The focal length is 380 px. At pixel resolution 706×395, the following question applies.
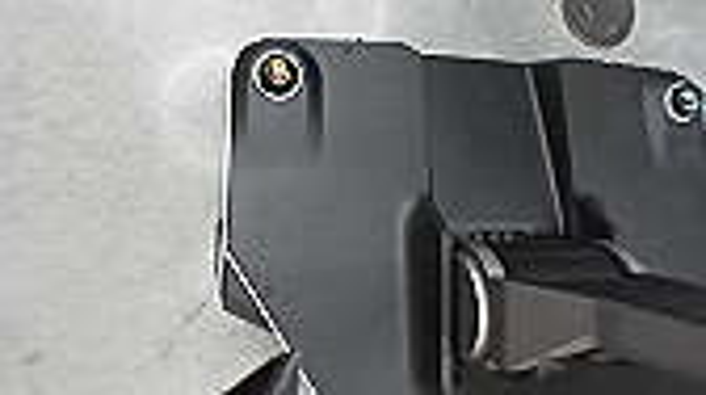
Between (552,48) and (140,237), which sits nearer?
(140,237)

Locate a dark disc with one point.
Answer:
(598, 14)

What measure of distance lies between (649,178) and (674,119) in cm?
9.7

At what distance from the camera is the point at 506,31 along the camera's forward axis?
0.816 metres

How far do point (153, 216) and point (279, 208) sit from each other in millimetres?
384

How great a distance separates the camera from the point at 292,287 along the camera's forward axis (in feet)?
1.301

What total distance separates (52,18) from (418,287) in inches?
29.88

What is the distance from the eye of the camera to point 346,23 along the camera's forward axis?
29.33 inches

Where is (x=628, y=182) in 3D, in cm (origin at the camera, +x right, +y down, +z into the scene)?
(35.8, -1.9, 49.6)

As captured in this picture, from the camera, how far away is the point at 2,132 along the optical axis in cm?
63.9

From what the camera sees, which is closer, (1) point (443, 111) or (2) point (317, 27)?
(1) point (443, 111)

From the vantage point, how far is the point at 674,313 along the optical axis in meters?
0.223

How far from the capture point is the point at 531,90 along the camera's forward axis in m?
0.540

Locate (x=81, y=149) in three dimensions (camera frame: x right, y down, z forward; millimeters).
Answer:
(-470, -84, 661)

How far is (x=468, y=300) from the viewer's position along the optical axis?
358 mm

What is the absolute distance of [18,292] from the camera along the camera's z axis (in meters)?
0.638

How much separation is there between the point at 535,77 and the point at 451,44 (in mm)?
295

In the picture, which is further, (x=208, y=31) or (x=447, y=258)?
(x=208, y=31)
